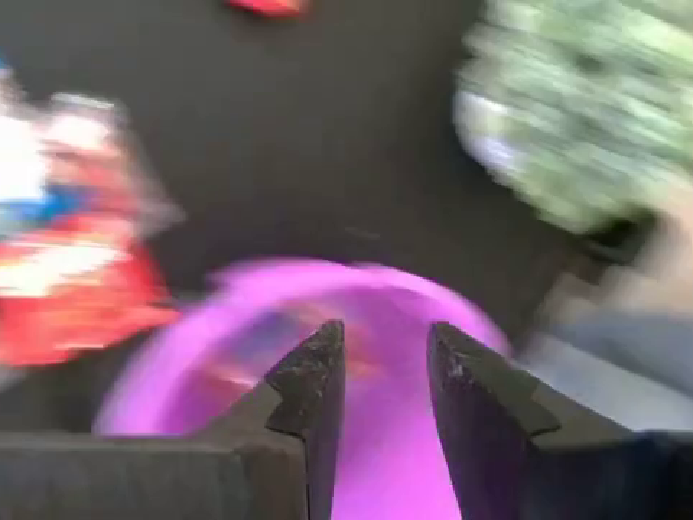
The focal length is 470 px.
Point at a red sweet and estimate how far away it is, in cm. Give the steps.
Location: (64, 282)
Edge pixels: (43, 230), (83, 349)
Apparent size = √((83 − 43)² + (349 − 230)²) = 126 px
Actual size ≈ 7.2 cm
Depth = focal length × actual size ÷ apparent size = 470 × 7.2 ÷ 126 = 26.9 cm
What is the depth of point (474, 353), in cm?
8.6
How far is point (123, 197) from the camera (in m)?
0.272
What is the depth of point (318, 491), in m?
0.066
